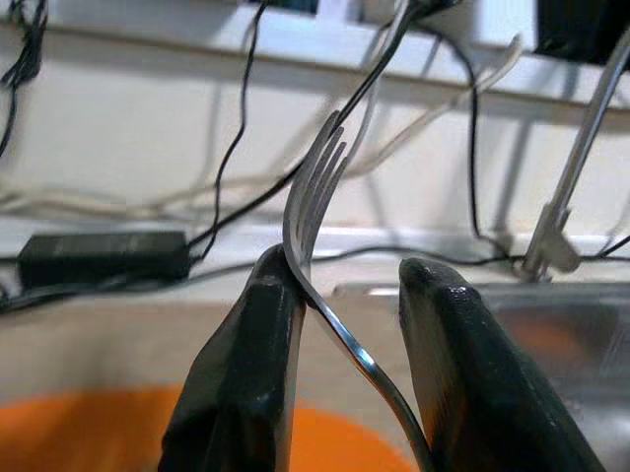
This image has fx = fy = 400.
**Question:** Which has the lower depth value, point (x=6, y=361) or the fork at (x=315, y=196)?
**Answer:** It looks like the fork at (x=315, y=196) is nearer.

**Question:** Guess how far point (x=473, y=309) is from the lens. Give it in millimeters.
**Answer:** 70 mm or so.

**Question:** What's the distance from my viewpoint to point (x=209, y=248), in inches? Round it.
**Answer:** It's roughly 16 in from the lens.

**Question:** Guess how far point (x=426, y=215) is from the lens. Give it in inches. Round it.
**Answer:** It's roughly 19 in from the lens.

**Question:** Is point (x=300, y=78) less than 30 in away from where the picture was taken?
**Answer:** yes

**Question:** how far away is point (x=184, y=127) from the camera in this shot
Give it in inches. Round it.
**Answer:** 15 in or so.

